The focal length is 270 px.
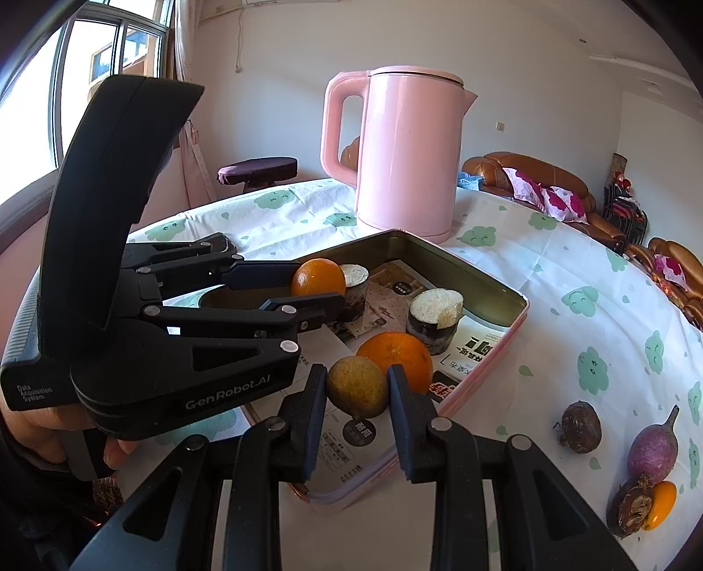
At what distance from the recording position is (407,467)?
64 millimetres

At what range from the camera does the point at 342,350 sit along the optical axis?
19.1 centimetres

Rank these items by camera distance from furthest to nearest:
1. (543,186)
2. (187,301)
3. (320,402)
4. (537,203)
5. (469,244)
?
(543,186) → (537,203) → (469,244) → (187,301) → (320,402)

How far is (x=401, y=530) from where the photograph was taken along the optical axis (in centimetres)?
9.7

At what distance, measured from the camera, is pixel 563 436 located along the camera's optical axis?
12.4cm

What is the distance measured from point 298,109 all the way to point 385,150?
2143mm

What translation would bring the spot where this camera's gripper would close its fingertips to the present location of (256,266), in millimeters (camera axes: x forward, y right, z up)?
(26, -61, 58)

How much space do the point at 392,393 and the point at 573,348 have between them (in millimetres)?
216

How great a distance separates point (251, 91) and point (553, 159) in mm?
3294

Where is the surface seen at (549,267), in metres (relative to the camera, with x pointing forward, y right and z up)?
(0.289, 0.260, 0.046)

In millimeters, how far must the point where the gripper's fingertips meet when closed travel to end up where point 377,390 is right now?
25

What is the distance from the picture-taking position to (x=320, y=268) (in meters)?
0.17

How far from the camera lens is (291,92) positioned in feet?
5.55

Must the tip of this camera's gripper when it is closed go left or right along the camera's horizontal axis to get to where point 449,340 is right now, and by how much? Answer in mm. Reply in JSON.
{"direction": "right", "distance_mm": 66}

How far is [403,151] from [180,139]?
211.9cm

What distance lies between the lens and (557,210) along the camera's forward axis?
1.84 meters

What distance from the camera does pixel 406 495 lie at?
11.3cm

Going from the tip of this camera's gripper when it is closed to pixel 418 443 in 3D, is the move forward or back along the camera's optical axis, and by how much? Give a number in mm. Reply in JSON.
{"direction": "back", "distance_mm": 59}

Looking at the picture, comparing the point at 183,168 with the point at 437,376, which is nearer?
the point at 437,376

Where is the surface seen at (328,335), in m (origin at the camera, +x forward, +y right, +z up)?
(0.201, -0.020, -0.025)

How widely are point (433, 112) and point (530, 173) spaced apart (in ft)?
8.74

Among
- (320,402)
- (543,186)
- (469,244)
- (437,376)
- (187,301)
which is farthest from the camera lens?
(543,186)

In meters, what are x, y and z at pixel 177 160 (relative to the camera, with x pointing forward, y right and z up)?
(1.500, -1.338, 1.068)

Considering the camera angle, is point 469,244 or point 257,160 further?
point 257,160

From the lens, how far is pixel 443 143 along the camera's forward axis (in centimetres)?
26.4

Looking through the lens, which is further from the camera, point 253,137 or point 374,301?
point 253,137

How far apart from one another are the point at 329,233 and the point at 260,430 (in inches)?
11.82
